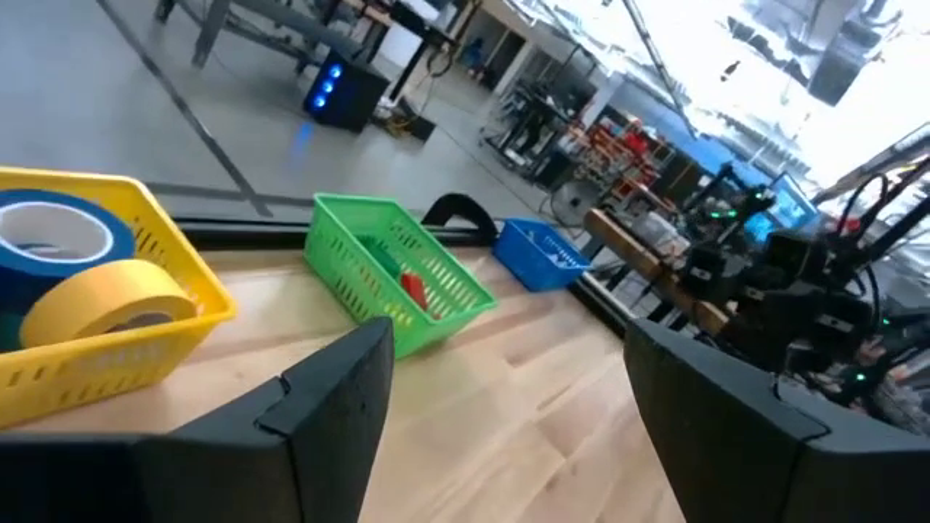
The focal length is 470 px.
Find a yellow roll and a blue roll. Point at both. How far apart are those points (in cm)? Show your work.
Yellow roll: pixel (118, 304), depth ≈ 19.5 cm
Blue roll: pixel (53, 238), depth ≈ 21.9 cm
Difference in the image plane ≈ 5.7 cm
Depth difference = 21.9 - 19.5 = 2.4 cm
Straight-line distance = sqrt(difference in the image plane^2 + depth difference^2) = sqrt(5.7^2 + 2.4^2) = 6.2 cm
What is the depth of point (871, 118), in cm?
324.1
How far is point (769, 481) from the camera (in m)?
0.063
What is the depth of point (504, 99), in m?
4.267
